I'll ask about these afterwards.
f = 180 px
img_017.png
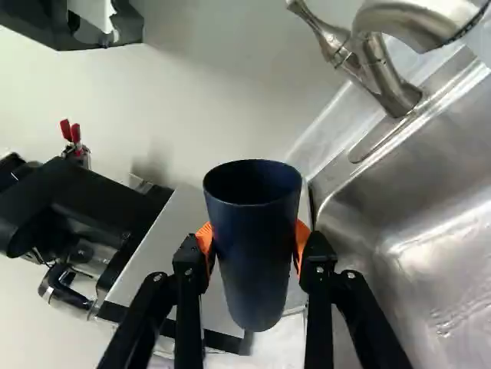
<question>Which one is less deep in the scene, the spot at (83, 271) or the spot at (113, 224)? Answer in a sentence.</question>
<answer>The spot at (113, 224) is the nearer one.</answer>
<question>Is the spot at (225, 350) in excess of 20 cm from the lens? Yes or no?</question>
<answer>yes</answer>
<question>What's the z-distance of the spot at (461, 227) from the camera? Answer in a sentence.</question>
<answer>It's roughly 33.5 cm from the lens.</answer>
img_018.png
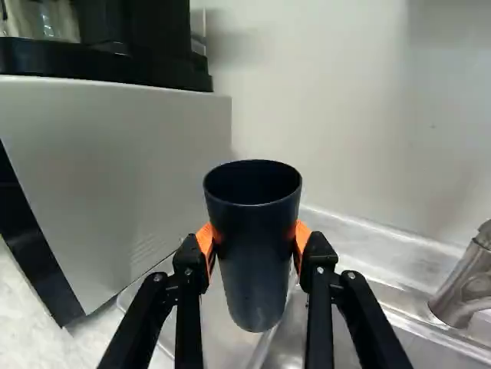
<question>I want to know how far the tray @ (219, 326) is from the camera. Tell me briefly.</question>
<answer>Looks like 33.6 cm.</answer>
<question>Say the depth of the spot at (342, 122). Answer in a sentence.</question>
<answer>The depth is 37.8 cm.</answer>
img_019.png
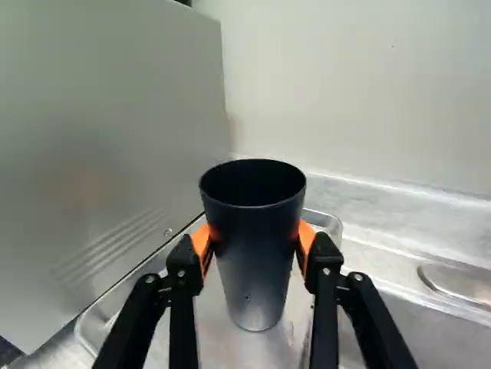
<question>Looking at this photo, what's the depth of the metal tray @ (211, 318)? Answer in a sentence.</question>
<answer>It's 20.7 cm away.</answer>
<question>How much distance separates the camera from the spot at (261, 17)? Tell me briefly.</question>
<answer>About 30.5 cm.</answer>
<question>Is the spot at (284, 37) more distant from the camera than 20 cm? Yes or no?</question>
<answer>yes</answer>
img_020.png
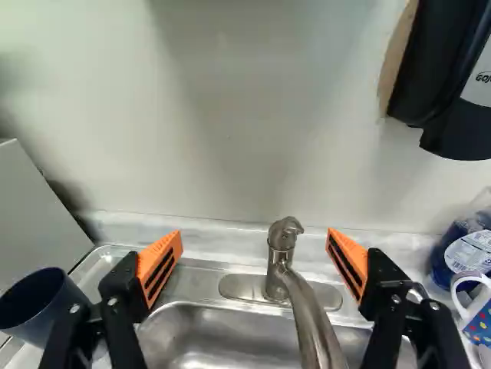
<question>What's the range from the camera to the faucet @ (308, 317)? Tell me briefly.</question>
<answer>17.7 cm or so.</answer>
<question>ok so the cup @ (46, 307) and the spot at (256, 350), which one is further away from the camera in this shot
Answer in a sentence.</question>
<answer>That would be the spot at (256, 350).</answer>
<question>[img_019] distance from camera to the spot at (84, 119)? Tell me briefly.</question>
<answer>Depth: 15.4 cm.</answer>
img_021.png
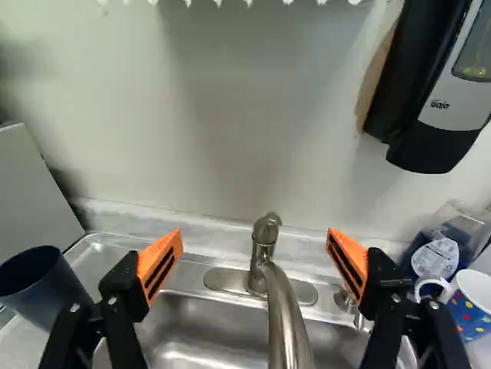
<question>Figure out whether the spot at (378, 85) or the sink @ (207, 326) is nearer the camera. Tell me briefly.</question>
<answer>Closer: the spot at (378, 85)</answer>
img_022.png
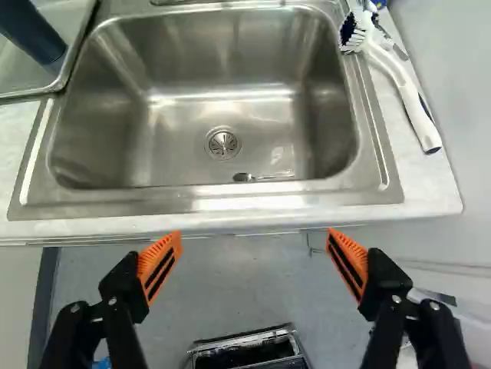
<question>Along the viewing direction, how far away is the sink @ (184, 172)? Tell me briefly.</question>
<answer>Close to 51.3 cm.</answer>
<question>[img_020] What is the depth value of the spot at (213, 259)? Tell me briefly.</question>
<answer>Looks like 47.1 cm.</answer>
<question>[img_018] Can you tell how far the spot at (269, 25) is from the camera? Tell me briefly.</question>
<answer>Close to 38.2 cm.</answer>
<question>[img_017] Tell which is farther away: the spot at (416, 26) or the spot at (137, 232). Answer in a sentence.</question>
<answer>That would be the spot at (137, 232).</answer>
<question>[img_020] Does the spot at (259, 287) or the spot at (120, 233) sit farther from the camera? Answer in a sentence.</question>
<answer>The spot at (120, 233) is farther.</answer>
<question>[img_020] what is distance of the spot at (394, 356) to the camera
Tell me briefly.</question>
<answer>Estimated at 7.7 cm.</answer>
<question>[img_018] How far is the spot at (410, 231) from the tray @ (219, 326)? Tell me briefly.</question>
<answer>About 42.8 cm.</answer>
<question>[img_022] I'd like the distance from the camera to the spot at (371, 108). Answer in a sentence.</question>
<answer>The spot at (371, 108) sits about 31.9 cm away.</answer>
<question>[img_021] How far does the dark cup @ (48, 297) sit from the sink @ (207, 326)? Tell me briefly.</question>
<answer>Somewhere around 31.5 cm.</answer>
